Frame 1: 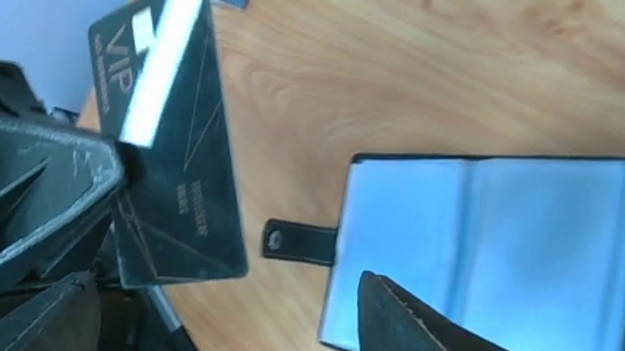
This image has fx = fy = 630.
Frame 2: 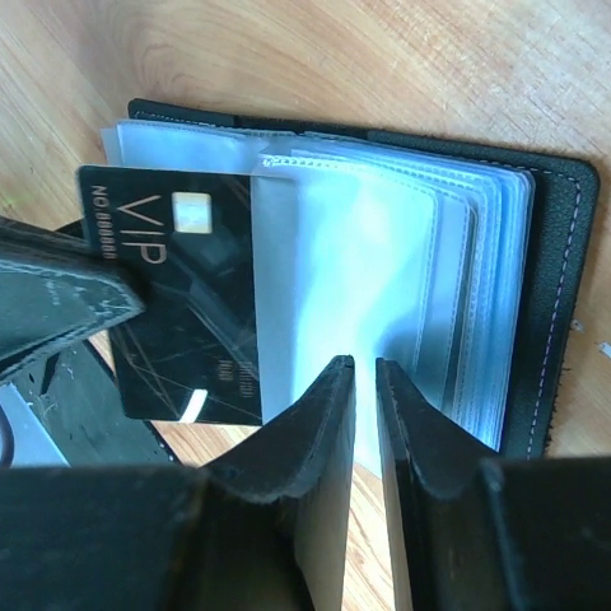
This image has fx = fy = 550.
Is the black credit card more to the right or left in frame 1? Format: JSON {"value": "left"}
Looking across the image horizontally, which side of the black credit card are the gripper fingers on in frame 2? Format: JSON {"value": "right"}
